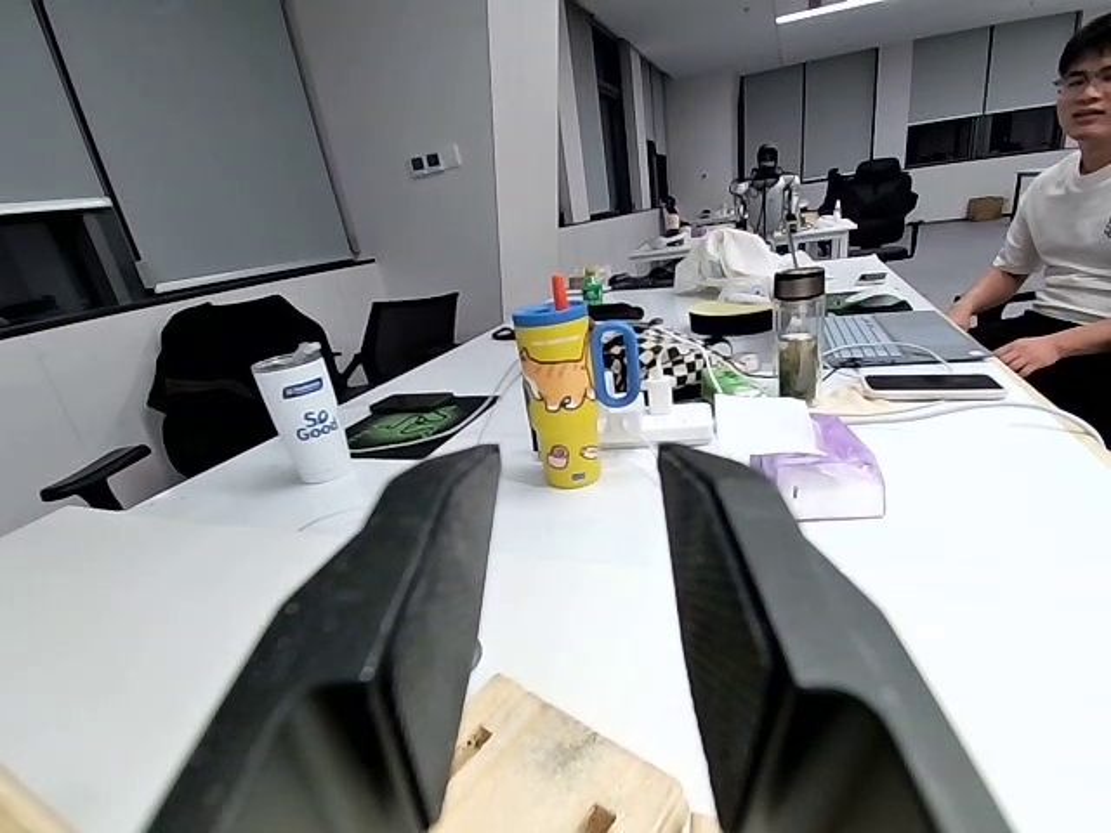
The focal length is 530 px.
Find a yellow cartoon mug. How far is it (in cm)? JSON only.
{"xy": [561, 354], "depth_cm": 55.3}
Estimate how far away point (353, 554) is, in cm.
6.5
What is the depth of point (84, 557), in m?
0.62
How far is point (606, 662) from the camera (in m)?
0.37
